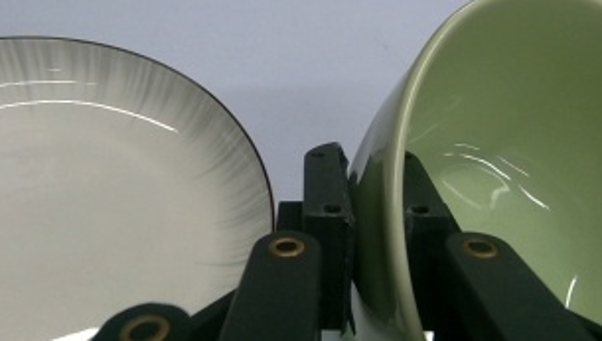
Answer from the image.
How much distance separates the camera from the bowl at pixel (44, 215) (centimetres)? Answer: 19.1cm, roughly.
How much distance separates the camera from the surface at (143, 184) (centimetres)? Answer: 21.0cm, roughly.
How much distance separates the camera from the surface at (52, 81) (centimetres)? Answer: 21.4cm, roughly.
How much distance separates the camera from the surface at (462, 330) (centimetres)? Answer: 6.1cm, roughly.
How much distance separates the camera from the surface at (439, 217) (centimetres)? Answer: 7.1cm, roughly.
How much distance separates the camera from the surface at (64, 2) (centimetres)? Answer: 27.1cm, roughly.
